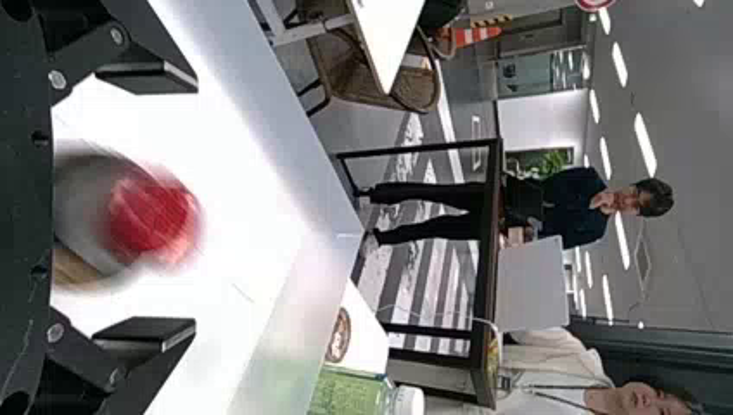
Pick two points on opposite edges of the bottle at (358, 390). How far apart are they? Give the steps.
True span ≈ 10.5 cm
Edges: (315, 390), (420, 390)
Apparent span = 420 - 315 = 105 px
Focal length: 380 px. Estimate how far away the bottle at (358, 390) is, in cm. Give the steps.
Distance = focal length * true span / apparent span = 380 * 10.5 / 105 = 38.0 cm
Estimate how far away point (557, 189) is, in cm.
205.0
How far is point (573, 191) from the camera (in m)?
2.004
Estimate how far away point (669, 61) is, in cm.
454.8
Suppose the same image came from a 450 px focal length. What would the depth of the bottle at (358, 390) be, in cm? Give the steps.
Distance = focal length * true span / apparent span = 450 * 10.5 / 105 = 45.0 cm
